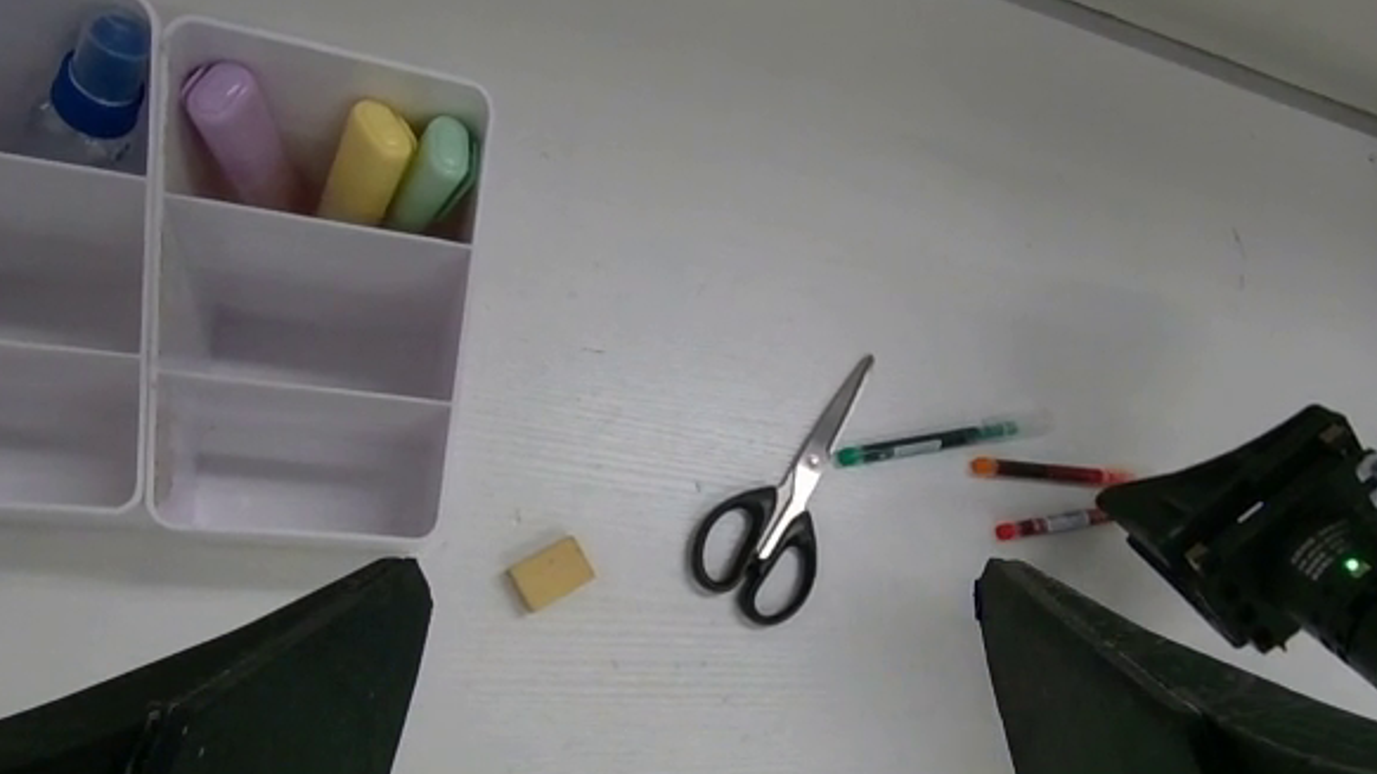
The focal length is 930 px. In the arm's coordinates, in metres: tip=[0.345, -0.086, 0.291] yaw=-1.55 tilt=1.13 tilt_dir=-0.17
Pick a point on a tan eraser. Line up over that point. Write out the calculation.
Tan eraser: at (547, 571)
Spot straight below the gripper: (484, 637)
Gap right in the picture ≈ 0.025 m
Gap up in the picture ≈ 0.028 m
Picture right, in the arm's axes = (cos(yaw), sin(yaw)) = (cos(-1.55), sin(-1.55)) = (0.021, -1.000)
Picture up, in the arm's axes = (-sin(yaw), cos(yaw)) = (1.000, 0.021)
Move = gap right × picture right + gap up × picture up = 0.025 × (0.021, -1.000) + 0.028 × (1.000, 0.021) = (0.029, -0.024) m
New position = tip + move = (0.345, -0.086) + (0.029, -0.024) = (0.374, -0.110) m
Distance to move = √(0.029² + (-0.024)²) = 0.038 m
Lined up before the move (within 0.02 m)? 0.038 ≥ 0.02, so no
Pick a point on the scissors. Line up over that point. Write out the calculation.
Scissors: at (779, 521)
Spot straight below the gripper: (484, 637)
Gap right in the picture ≈ 0.139 m
Gap up in the picture ≈ 0.058 m
Picture right, in the arm's axes = (cos(yaw), sin(yaw)) = (cos(-1.55), sin(-1.55)) = (0.021, -1.000)
Picture up, in the arm's axes = (-sin(yaw), cos(yaw)) = (1.000, 0.021)
Move = gap right × picture right + gap up × picture up = 0.139 × (0.021, -1.000) + 0.058 × (1.000, 0.021) = (0.061, -0.138) m
New position = tip + move = (0.345, -0.086) + (0.061, -0.138) = (0.406, -0.224) m
Distance to move = √(0.061² + (-0.138)²) = 0.151 m
Lined up before the move (within 0.02 m)? 0.151 ≥ 0.02, so no
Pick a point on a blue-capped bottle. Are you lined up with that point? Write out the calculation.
Blue-capped bottle: at (93, 74)
Spot straight below the gripper: (484, 637)
Gap right in the picture ≈ -0.138 m
Gap up in the picture ≈ 0.161 m
Picture right, in the arm's axes = (cos(yaw), sin(yaw)) = (cos(-1.55), sin(-1.55)) = (0.021, -1.000)
Picture up, in the arm's axes = (-sin(yaw), cos(yaw)) = (1.000, 0.021)
Move = gap right × picture right + gap up × picture up = -0.138 × (0.021, -1.000) + 0.161 × (1.000, 0.021) = (0.158, 0.141) m
New position = tip + move = (0.345, -0.086) + (0.158, 0.141) = (0.503, 0.055) m
Distance to move = √(0.158² + 0.141²) = 0.212 m
Lined up (within 0.02 m)? 0.212 ≥ 0.02, so no
